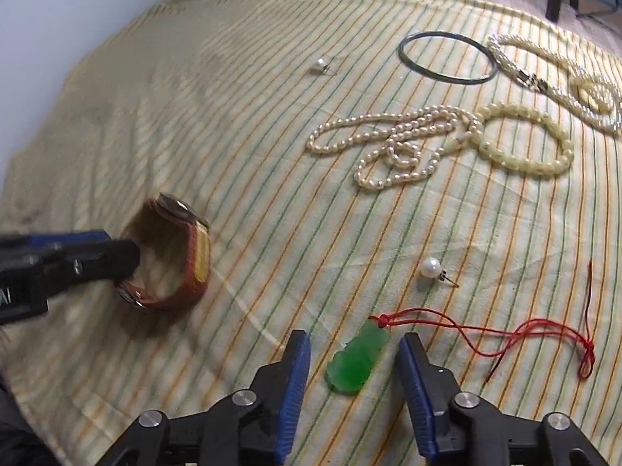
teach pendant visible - 0
